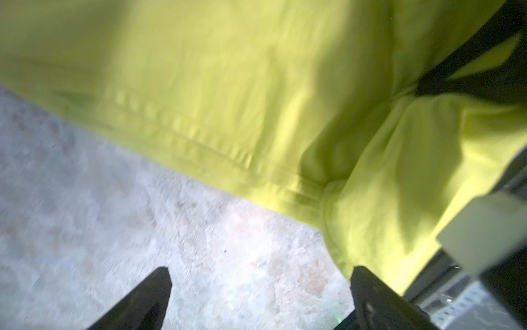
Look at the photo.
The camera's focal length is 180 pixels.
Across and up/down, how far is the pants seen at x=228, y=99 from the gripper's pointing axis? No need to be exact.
left by 2 centimeters / up by 7 centimeters
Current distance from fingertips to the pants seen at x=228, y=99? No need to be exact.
about 11 centimeters
